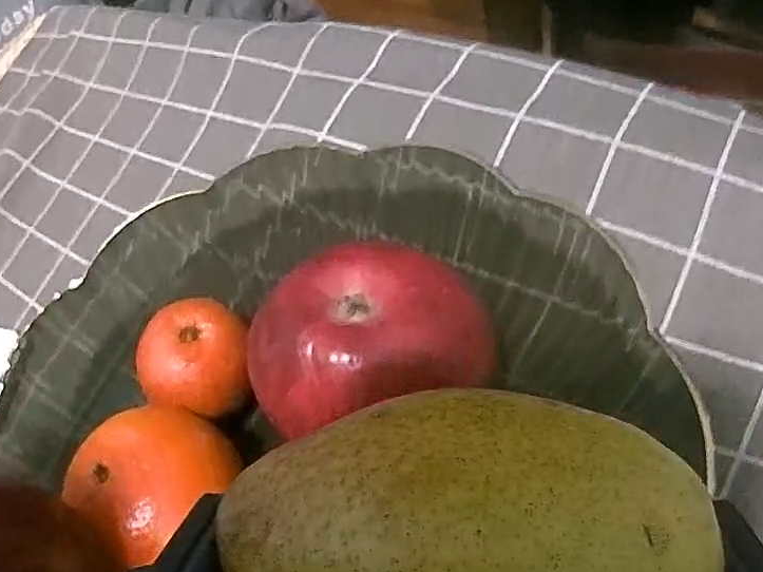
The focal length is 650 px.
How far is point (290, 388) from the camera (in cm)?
17.2
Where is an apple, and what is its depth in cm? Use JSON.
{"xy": [373, 323], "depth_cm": 17.1}
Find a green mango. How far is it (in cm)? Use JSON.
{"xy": [460, 566], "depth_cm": 8.1}
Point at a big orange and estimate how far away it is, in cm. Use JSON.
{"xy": [144, 465], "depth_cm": 17.0}
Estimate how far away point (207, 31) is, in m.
0.314
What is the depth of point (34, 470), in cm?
23.5
